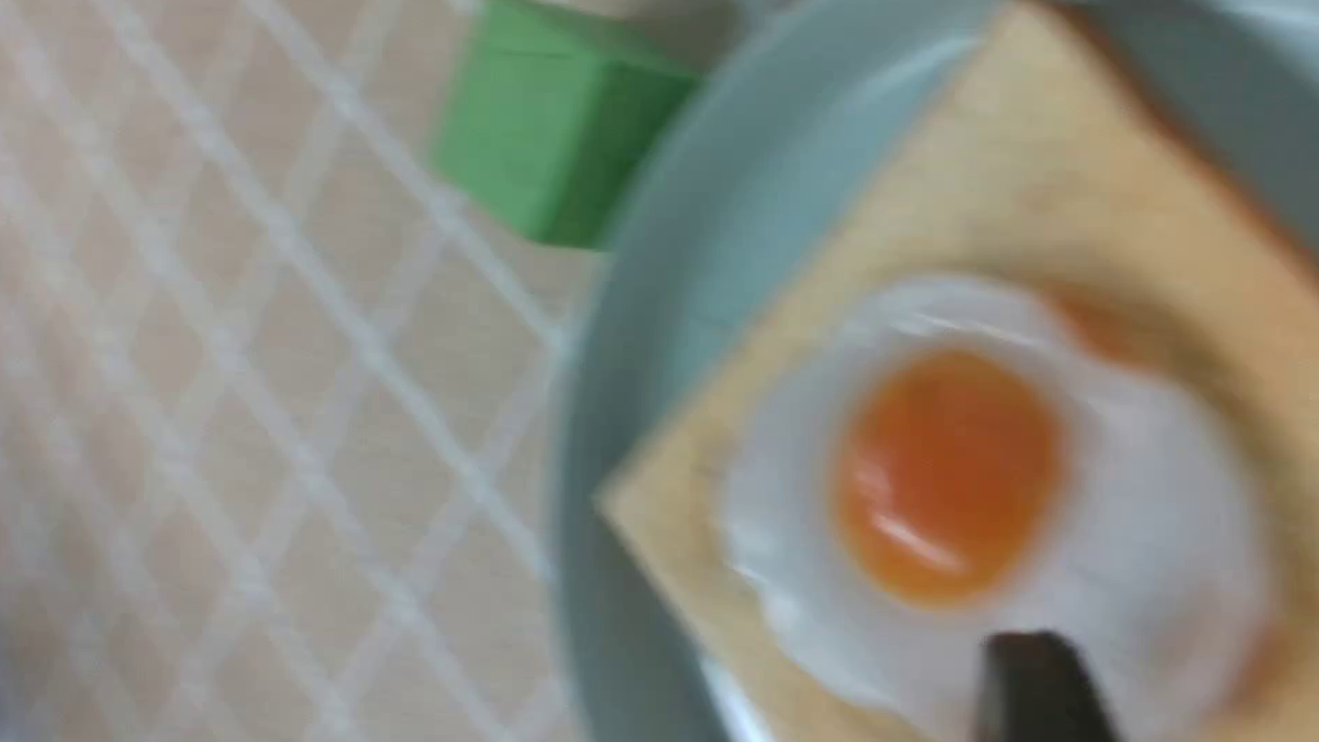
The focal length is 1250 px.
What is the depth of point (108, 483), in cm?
38.4
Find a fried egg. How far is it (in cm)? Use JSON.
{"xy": [952, 472], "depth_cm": 18.1}
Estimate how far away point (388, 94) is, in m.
0.294
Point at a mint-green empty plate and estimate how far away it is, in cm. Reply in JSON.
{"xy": [583, 482], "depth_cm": 24.0}
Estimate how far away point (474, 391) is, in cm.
28.2
